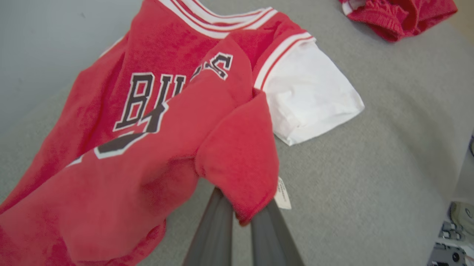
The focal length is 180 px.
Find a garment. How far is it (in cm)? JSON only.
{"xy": [399, 19], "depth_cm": 24.5}
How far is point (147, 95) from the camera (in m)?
0.180
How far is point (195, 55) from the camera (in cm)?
20.1
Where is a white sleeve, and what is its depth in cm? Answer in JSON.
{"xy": [313, 98], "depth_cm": 20.2}
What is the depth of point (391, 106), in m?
0.231
